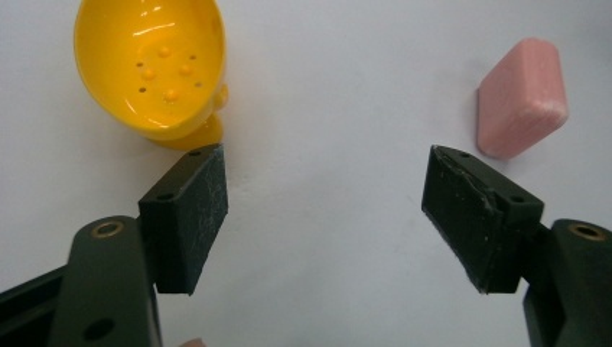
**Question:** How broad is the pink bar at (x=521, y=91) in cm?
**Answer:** ~5.8 centimeters

